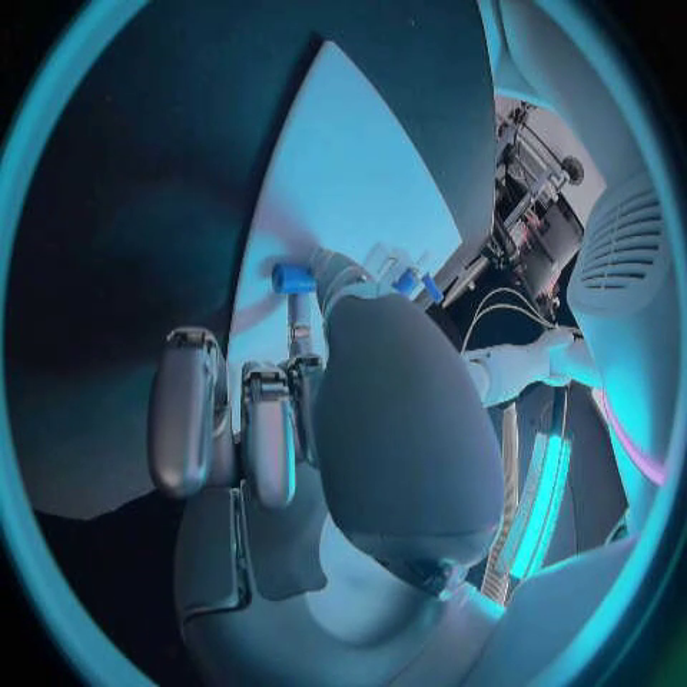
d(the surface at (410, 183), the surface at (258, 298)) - 12.9 centimeters
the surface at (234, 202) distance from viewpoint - 6.9 centimeters
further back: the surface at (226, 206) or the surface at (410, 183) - The surface at (410, 183)
